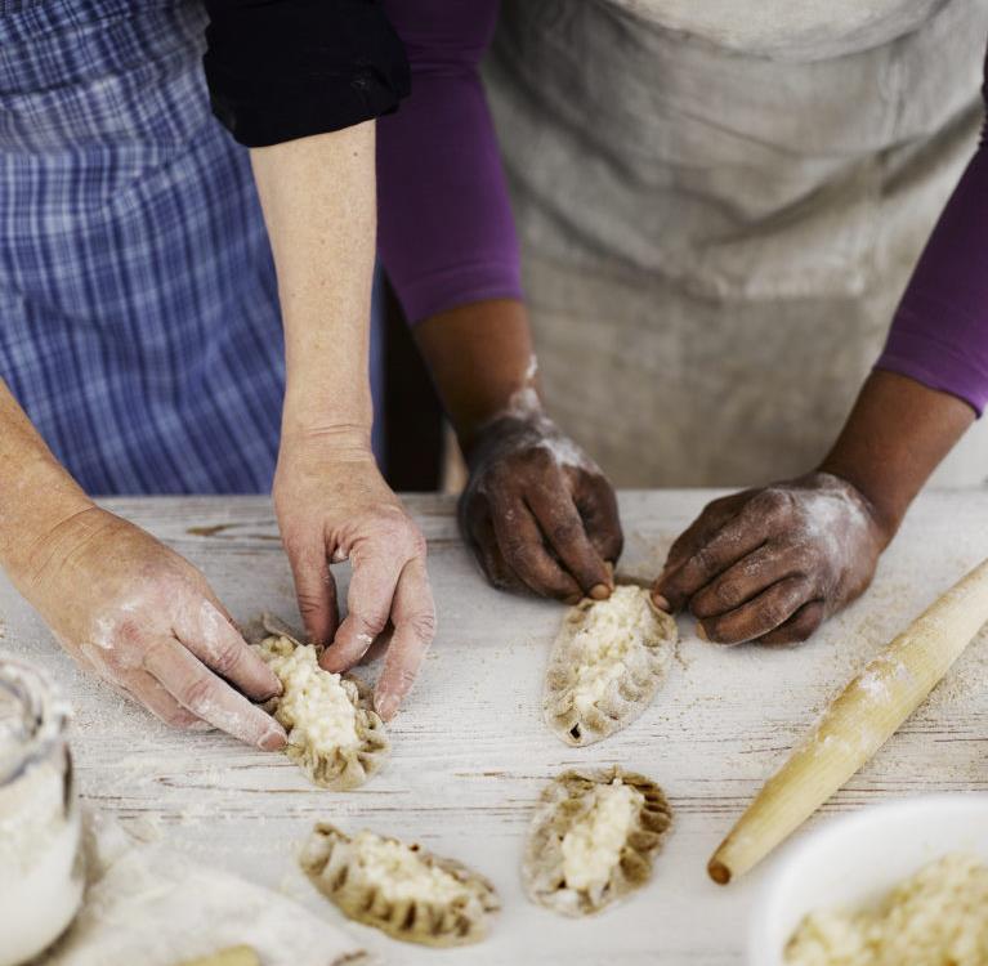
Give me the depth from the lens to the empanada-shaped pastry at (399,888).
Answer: 90.3 cm
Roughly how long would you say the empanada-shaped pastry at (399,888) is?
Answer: 10.0 cm
